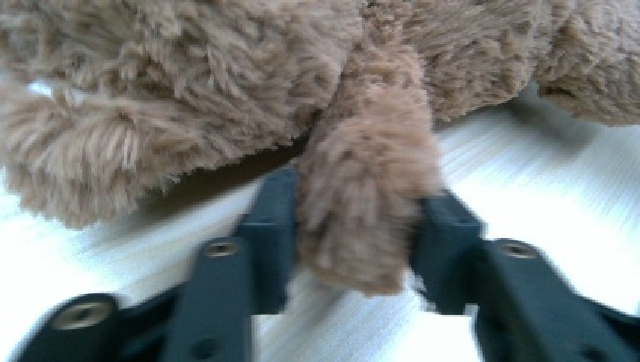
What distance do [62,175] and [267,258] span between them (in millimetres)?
57

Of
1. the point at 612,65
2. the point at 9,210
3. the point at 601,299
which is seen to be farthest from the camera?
the point at 612,65

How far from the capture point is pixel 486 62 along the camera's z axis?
0.17 metres

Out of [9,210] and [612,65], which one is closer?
[9,210]

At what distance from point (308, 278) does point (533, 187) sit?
0.500 ft

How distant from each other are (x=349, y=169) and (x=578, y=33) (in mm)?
169

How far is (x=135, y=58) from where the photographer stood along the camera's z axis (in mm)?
83

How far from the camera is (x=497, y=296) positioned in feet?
0.20

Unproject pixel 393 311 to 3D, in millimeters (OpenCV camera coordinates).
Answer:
(30, 53, 132)

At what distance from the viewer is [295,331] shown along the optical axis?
12.0 cm

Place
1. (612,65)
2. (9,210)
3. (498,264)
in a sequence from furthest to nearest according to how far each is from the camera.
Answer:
1. (612,65)
2. (9,210)
3. (498,264)

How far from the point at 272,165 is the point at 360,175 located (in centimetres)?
8.1

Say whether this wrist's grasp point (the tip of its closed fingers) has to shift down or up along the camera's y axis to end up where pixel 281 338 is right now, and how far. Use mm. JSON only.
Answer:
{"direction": "down", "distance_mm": 49}

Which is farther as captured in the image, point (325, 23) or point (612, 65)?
point (612, 65)

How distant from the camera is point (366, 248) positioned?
8.7 cm

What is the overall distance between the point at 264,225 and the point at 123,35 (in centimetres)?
5.9

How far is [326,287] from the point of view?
129 millimetres

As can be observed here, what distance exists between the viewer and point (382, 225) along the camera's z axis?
8.6 cm

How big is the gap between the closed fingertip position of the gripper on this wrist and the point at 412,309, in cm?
5.8

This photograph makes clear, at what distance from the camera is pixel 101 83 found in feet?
0.28

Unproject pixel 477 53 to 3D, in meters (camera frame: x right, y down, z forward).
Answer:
(0.078, -0.064, 0.162)

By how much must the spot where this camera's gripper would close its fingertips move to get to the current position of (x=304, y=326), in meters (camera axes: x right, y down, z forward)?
(-0.016, 0.047, 0.008)

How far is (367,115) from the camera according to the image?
100mm

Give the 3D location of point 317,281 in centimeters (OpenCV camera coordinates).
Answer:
(-0.1, 3.8, 12.6)

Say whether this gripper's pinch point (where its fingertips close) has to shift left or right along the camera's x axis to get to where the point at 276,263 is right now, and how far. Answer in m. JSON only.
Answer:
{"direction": "left", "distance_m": 0.020}

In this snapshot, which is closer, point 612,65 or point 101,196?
point 101,196
